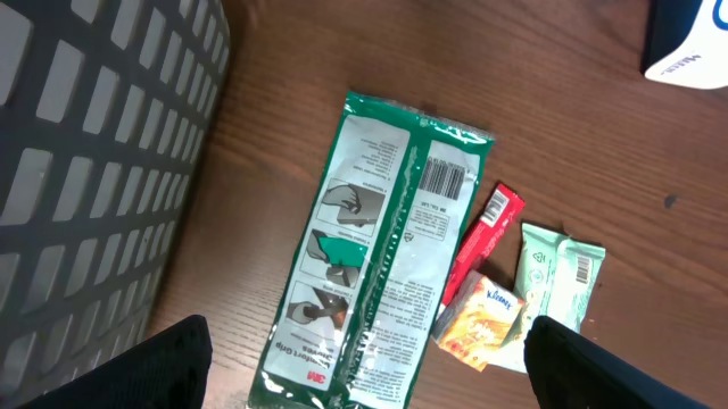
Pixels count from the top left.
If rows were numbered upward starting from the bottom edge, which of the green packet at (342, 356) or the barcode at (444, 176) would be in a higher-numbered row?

The barcode.

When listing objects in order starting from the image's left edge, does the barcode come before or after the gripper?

After.

